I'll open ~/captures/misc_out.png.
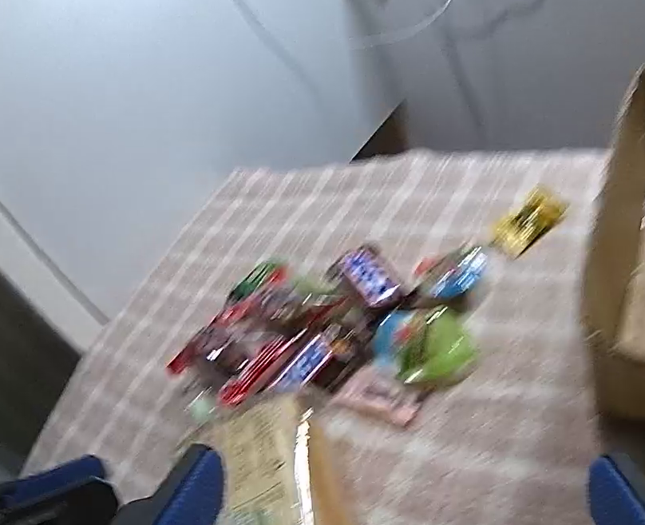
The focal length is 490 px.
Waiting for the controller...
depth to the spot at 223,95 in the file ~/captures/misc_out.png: 21.9 inches
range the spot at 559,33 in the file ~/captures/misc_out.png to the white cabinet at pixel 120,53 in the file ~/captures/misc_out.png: 22.3 inches
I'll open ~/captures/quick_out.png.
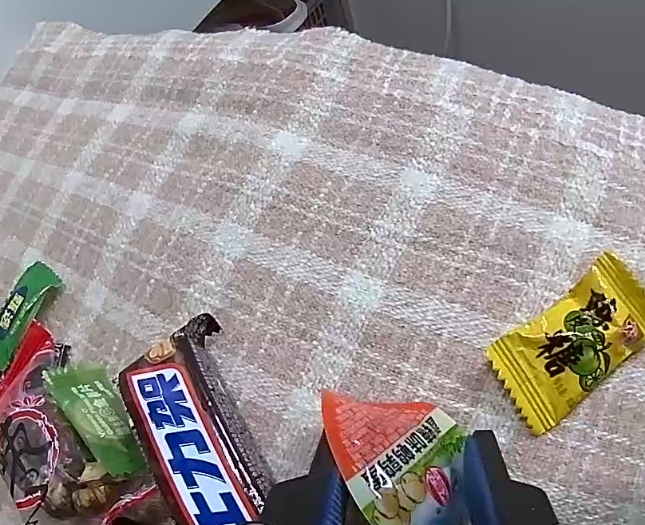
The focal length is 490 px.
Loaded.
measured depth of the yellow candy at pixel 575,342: 4.3 inches
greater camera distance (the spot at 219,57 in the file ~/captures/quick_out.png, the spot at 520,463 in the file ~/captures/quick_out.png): The spot at 219,57 in the file ~/captures/quick_out.png
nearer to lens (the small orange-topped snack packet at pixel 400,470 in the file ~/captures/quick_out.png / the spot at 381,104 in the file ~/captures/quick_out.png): The small orange-topped snack packet at pixel 400,470 in the file ~/captures/quick_out.png
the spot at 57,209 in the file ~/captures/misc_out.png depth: 16.4 inches
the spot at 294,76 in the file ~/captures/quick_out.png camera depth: 7.0 inches
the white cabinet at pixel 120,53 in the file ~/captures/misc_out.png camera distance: 17.6 inches
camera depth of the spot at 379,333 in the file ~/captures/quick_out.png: 5.3 inches
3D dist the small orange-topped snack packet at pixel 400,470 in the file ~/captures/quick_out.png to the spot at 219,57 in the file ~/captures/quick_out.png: 6.9 inches
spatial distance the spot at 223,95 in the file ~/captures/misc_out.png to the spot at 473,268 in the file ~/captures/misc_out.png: 16.3 inches
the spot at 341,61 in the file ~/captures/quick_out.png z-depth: 7.0 inches
